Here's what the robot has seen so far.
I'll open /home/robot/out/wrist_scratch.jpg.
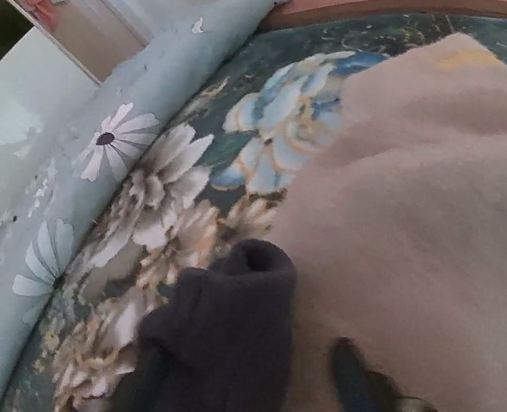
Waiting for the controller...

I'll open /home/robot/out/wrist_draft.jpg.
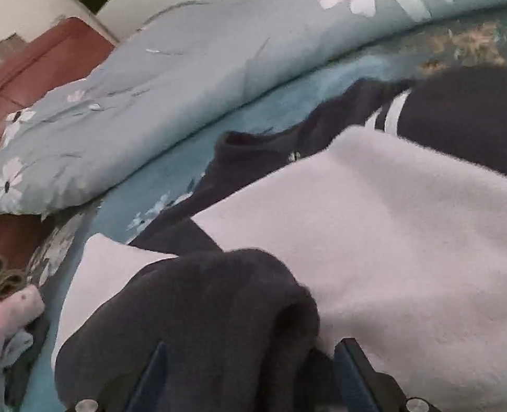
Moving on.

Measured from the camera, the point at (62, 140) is seven hundred twenty-two millimetres away.
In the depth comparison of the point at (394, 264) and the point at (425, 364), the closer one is the point at (425, 364).
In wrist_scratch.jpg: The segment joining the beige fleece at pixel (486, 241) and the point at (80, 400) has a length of three hundred twenty-seven millimetres.
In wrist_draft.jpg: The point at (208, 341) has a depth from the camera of one hundred thirty-two millimetres.
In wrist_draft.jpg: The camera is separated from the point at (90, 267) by two hundred fifty-seven millimetres.
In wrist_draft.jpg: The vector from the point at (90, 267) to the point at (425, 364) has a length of two hundred sixty-seven millimetres.
